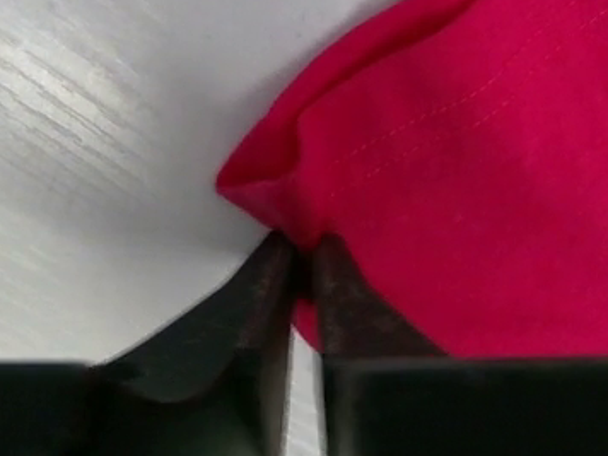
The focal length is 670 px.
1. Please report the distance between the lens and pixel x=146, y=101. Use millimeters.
about 134 millimeters
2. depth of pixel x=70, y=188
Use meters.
about 0.142 meters
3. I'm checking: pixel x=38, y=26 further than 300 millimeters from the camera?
no
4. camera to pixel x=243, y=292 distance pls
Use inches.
about 4.2 inches
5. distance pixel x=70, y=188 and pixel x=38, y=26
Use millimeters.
about 34 millimeters
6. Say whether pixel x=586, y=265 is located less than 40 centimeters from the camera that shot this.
yes
